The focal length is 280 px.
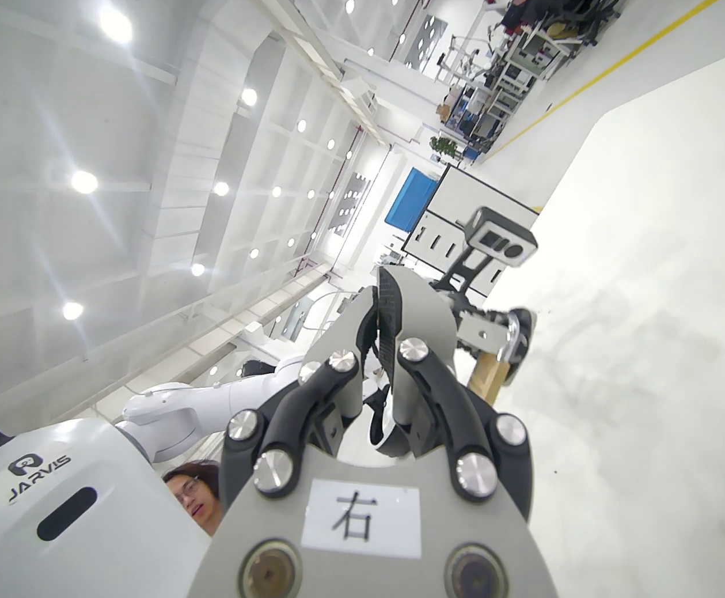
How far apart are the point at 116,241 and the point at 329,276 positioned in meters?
4.29

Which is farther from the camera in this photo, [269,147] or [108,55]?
[269,147]

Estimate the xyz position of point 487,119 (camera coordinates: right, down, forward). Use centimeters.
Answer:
(246.1, -353.4, 509.8)

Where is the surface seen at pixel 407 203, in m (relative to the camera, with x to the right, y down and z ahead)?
(0.368, -0.790, 2.204)

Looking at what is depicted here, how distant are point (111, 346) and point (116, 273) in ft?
3.53

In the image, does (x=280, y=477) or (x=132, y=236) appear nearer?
(x=280, y=477)

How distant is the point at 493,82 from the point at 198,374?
728.6cm

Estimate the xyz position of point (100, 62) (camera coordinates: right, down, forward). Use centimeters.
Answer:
(-217.0, -193.7, 189.8)

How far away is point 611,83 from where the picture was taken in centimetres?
209.9

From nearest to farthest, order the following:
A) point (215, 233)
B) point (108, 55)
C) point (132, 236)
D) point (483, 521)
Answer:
point (483, 521)
point (108, 55)
point (132, 236)
point (215, 233)

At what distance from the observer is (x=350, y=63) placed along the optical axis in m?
4.37

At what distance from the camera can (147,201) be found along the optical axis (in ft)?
9.73

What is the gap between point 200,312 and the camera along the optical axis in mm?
4683

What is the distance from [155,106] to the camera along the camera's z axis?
98.25 inches

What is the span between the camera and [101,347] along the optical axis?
3.28 metres

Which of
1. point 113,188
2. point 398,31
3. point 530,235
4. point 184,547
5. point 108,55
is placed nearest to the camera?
point 530,235

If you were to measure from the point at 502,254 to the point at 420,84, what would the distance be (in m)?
5.62

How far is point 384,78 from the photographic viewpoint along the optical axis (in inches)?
176.46

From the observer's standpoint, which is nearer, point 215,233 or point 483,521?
point 483,521

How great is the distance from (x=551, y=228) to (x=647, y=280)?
0.25 metres

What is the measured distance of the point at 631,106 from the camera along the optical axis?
0.37 metres

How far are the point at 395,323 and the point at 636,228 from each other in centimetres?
34.6

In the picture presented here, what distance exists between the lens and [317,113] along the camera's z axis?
4.82 m
